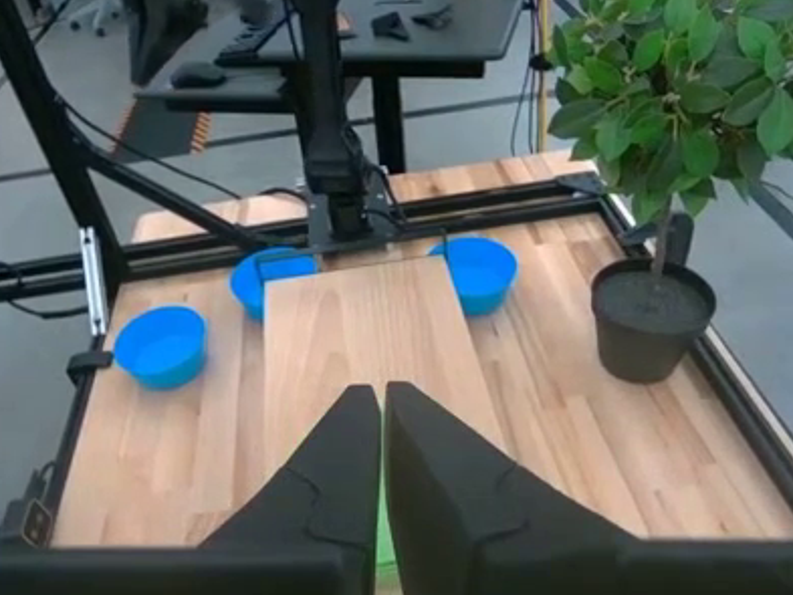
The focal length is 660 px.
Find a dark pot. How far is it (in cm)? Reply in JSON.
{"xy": [654, 313], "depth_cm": 67.9}
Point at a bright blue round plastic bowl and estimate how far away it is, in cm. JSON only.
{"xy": [160, 337], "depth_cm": 87.6}
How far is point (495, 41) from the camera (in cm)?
111.5
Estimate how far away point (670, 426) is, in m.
0.678
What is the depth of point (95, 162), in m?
0.871
